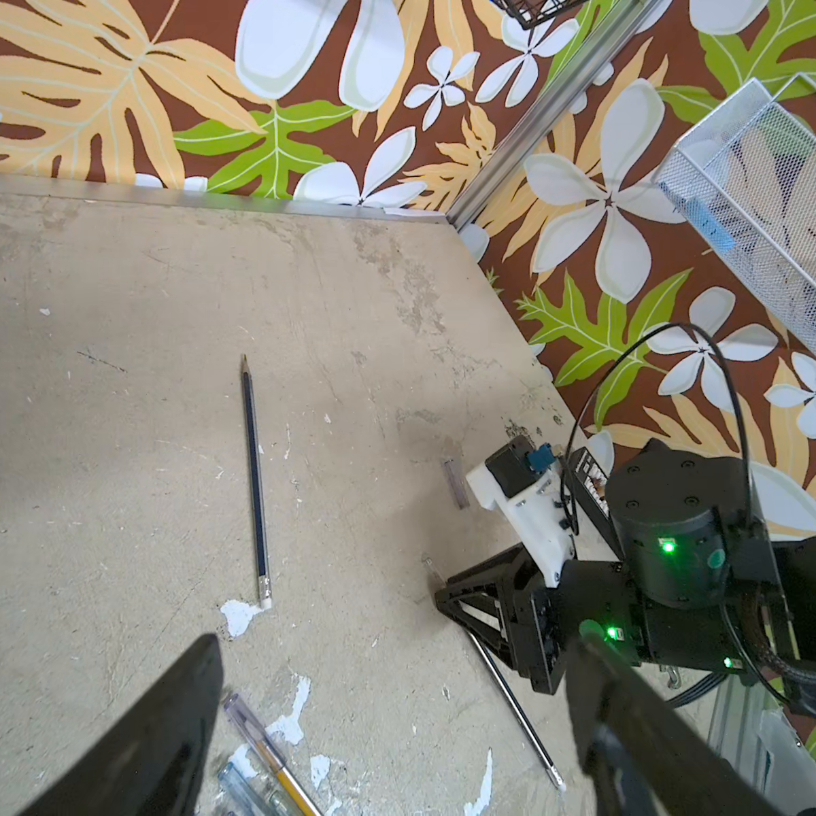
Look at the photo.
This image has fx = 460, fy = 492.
Q: How far should the end effector advance along its axis to be level with the smooth black pencil at (247, 381)?
A: Still 27.7 cm.
Q: need to line the fingers up with the smooth black pencil at (247, 381), which way, left or right?
A: That's left.
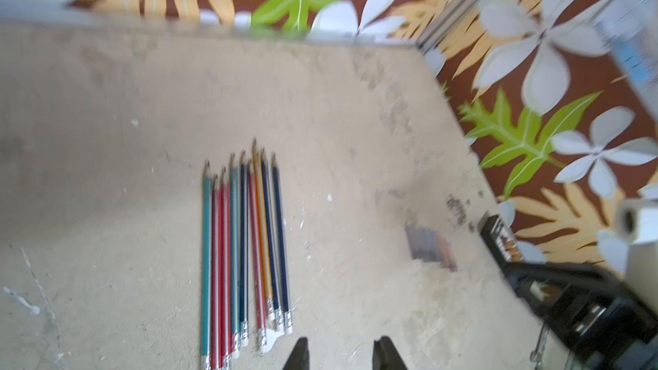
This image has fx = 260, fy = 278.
Q: How far should the end effector advance along its axis to be level with the long teal pencil at (208, 182)?
A: Still 18.3 cm.
Q: need to line the fingers up with the long teal pencil at (208, 182), which way, left or right?
A: That's left.
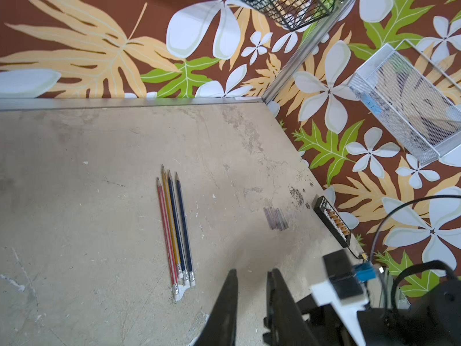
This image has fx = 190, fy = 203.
Q: How far should the end effector advance along its axis to be level with the long thin red pencil at (160, 186)?
A: Still 23.1 cm.
Q: need to line the fingers up with the dark blue shaft at (179, 189), which way, left or right?
A: That's left.
